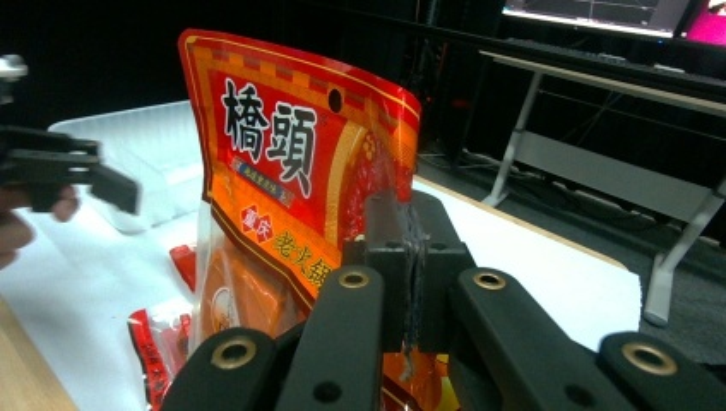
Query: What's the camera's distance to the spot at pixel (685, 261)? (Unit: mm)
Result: 1631 millimeters
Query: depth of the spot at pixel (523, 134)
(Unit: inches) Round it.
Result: 66 inches
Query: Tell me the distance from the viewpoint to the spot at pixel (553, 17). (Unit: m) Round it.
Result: 1.42 meters
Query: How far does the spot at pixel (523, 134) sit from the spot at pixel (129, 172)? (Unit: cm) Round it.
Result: 162 centimeters
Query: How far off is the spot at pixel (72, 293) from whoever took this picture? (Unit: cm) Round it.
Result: 34 centimeters
